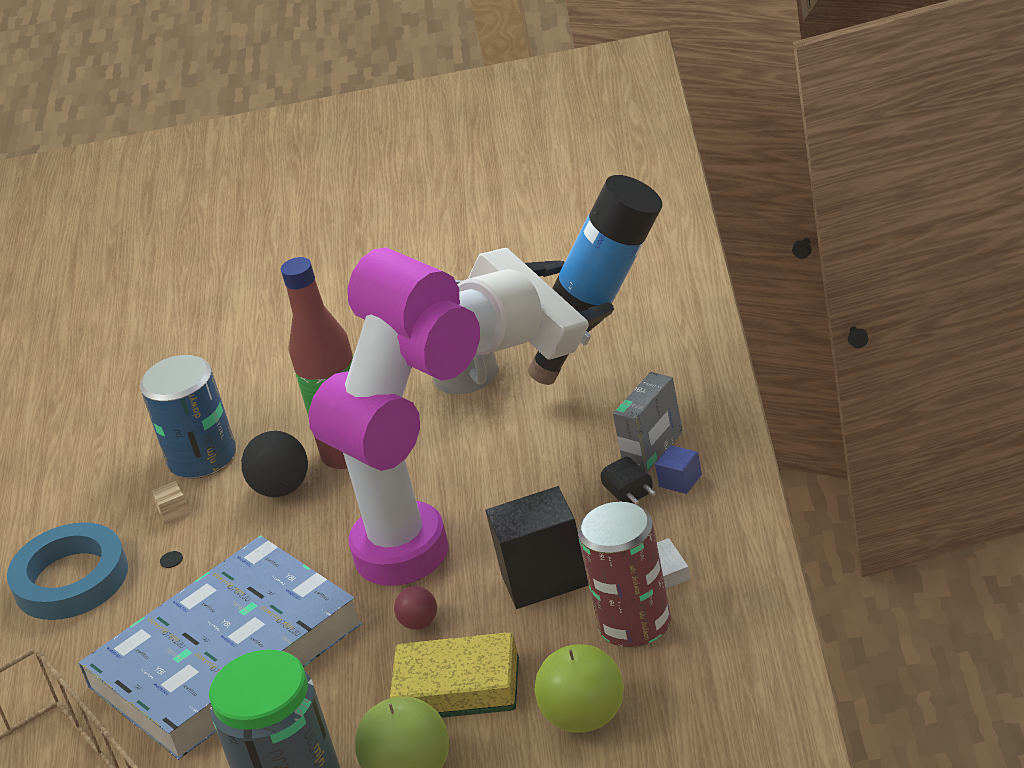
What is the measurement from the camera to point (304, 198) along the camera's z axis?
2.787m

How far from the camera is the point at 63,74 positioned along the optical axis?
200.56 inches

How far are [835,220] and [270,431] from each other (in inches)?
38.45

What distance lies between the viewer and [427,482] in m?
2.309

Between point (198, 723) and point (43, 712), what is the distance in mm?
170

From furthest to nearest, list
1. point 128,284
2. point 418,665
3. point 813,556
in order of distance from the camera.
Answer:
point 813,556 → point 128,284 → point 418,665

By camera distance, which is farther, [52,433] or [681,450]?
[52,433]

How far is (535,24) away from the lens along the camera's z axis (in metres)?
4.878

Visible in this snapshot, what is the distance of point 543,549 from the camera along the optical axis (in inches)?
82.87

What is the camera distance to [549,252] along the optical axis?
2.597 meters

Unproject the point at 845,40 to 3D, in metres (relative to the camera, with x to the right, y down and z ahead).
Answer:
(0.409, -0.421, 2.843)

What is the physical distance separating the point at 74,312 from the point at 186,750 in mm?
769

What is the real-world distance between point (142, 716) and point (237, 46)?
3153mm

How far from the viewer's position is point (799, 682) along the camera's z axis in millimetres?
1996

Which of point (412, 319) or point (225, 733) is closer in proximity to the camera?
point (225, 733)

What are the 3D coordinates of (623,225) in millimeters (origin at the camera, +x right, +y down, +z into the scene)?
(107, -152, 2218)

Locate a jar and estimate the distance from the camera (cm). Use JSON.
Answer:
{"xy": [270, 714], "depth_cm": 187.0}

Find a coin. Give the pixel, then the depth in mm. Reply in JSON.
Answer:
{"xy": [171, 559], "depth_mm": 2284}

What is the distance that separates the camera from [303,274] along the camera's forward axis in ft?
7.314
